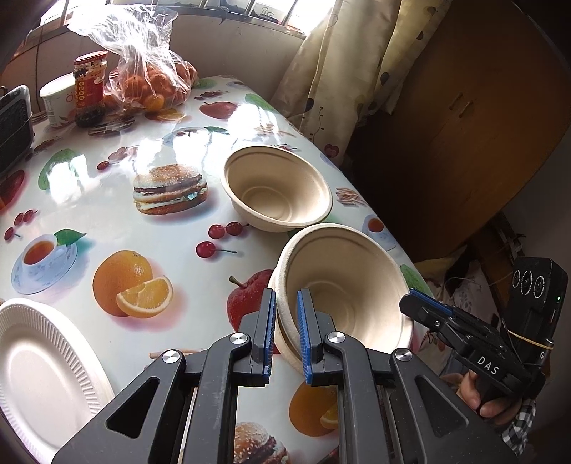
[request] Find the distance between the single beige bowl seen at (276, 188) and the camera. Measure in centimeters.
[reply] 28.8 centimeters.
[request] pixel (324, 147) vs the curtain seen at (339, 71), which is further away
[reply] Pixel (324, 147).
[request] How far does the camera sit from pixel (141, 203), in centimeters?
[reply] 20.7 centimeters.
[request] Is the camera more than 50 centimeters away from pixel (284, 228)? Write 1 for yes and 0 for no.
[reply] 0
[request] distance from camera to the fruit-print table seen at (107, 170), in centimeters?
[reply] 20.7 centimeters.
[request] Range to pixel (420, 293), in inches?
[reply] 6.7 inches.
